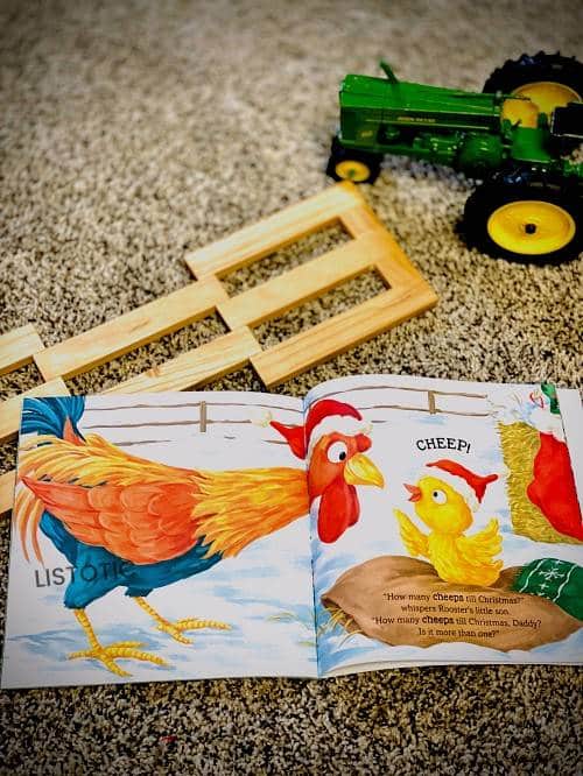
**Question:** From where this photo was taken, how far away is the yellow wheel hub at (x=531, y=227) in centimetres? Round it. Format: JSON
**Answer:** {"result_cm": 96}

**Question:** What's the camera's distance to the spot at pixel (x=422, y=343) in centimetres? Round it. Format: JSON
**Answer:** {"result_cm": 95}

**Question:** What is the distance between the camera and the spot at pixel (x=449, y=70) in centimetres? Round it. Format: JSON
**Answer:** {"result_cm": 108}

